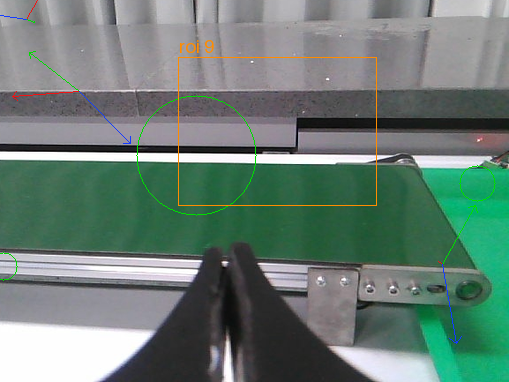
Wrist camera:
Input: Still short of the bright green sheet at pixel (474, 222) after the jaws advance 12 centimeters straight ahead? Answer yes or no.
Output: Yes
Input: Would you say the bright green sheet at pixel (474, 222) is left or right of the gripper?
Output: Right
